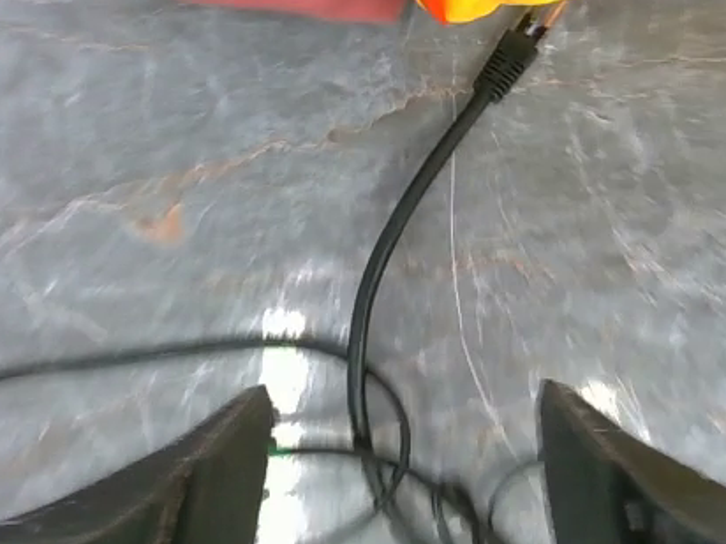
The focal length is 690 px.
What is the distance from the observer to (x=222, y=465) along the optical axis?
0.363 ft

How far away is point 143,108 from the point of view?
0.838 ft

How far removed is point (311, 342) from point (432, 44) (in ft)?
0.374

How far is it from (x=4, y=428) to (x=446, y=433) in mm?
164

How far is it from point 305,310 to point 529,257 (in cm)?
8.3

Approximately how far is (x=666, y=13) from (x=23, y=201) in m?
0.239

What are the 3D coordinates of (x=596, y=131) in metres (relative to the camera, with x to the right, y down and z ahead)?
(0.083, -0.050, 0.243)

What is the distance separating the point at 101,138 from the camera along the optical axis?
0.842 ft

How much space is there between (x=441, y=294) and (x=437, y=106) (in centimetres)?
6.7

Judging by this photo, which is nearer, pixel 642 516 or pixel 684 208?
pixel 642 516

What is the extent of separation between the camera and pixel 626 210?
0.242 m

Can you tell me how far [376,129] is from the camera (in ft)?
0.817

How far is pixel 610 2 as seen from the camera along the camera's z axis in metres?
0.242

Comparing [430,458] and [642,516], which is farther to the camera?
[430,458]

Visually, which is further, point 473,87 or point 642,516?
point 473,87

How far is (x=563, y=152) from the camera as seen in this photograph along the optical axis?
0.244m

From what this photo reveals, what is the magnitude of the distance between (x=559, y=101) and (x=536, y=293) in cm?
6.8

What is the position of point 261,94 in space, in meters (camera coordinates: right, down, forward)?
(-0.035, -0.063, 0.252)

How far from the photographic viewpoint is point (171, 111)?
25.5cm

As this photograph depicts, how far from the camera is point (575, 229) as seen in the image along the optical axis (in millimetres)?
244

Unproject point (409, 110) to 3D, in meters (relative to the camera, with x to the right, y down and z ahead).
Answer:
(0.017, -0.057, 0.248)
